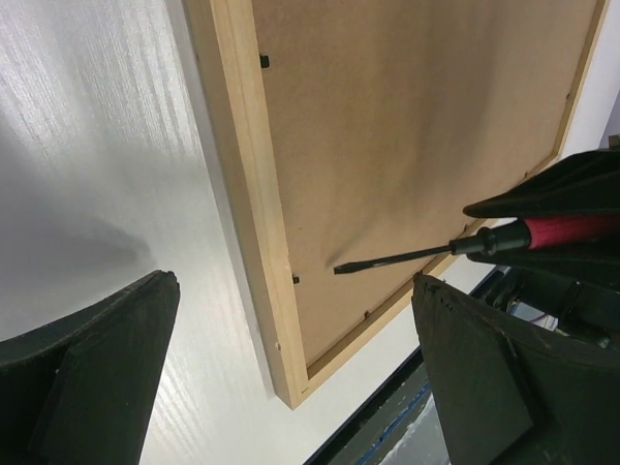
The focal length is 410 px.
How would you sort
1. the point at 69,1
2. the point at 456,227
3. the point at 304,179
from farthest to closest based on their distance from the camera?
1. the point at 456,227
2. the point at 304,179
3. the point at 69,1

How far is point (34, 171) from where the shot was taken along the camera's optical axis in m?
0.112

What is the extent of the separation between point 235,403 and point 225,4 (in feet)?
0.636

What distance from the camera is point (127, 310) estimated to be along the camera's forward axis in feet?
0.344

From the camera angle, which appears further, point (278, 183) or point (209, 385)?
point (209, 385)

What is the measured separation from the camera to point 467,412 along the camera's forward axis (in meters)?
0.102

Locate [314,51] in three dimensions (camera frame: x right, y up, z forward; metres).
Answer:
(0.002, 0.071, 0.158)

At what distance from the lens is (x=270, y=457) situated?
0.913 ft

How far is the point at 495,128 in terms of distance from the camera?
1.028 ft

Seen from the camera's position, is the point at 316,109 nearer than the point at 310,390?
Yes

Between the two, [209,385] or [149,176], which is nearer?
[149,176]

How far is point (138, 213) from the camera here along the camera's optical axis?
139 mm

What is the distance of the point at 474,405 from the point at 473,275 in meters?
0.374

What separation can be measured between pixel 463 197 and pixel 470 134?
55 mm

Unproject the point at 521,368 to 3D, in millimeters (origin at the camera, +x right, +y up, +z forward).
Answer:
(40, -26, 78)

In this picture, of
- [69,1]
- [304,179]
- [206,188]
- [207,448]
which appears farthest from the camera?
[207,448]

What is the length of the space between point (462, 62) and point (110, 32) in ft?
0.654

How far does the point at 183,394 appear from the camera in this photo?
19.1 cm

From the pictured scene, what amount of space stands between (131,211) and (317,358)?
0.161m

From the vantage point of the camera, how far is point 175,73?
0.129 meters

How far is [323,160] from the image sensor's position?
18.7cm

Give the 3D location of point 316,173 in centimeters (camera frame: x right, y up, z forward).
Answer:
(0.3, 2.7, 18.7)

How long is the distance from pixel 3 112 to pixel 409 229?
230 millimetres
